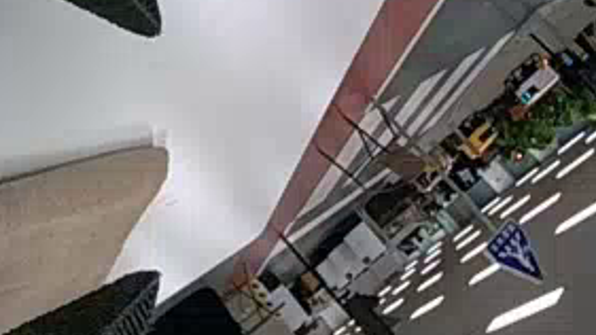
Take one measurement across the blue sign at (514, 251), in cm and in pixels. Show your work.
True size ≈ 47.3 cm
Edges: (496, 233), (542, 279)
Apparent size = √((542 - 496)² + (279 - 233)²) = 65 px
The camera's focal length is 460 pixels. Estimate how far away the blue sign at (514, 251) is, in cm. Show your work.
Depth = focal length · true size / apparent size = 460 · 47.3 / 65 = 334.7 cm
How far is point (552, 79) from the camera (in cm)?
855.7
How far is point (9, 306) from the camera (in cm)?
50.7
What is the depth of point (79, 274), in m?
0.570
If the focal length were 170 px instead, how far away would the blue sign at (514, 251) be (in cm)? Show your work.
Depth = focal length · true size / apparent size = 170 · 47.3 / 65 = 123.7 cm
